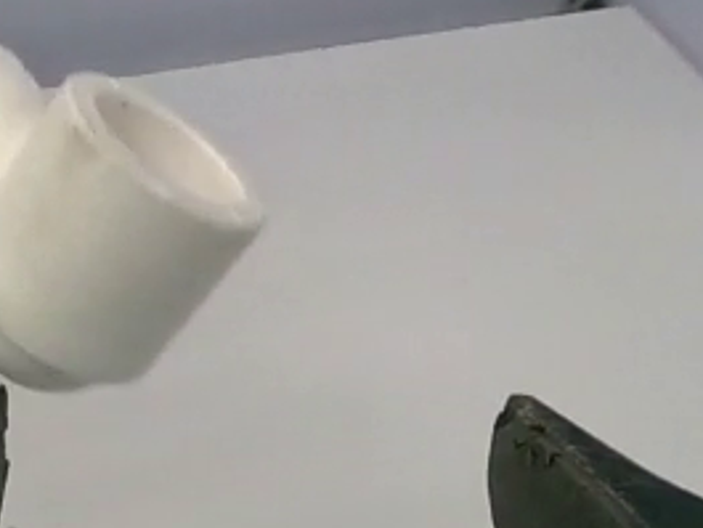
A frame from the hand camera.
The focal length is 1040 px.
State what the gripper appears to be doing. It seems to be lining up to pick up, or having just released, a white pipe fitting.
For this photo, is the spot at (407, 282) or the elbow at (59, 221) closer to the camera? the elbow at (59, 221)
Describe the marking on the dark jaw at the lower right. Scuffed, worn patches near the tip
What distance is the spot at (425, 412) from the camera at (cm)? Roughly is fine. 59 centimeters
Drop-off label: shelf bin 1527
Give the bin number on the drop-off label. 1527
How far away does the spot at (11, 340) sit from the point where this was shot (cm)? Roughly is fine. 14 centimeters
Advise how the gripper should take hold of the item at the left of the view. Close the jaws gently around the outside of the white fitting, keeping clear of its open rim.
